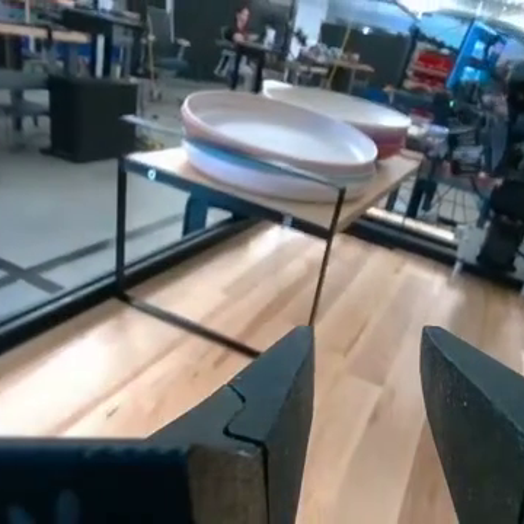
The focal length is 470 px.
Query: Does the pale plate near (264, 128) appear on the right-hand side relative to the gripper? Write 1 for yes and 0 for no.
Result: 0
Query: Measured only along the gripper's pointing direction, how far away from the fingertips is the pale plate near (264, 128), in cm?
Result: About 41.0 cm.
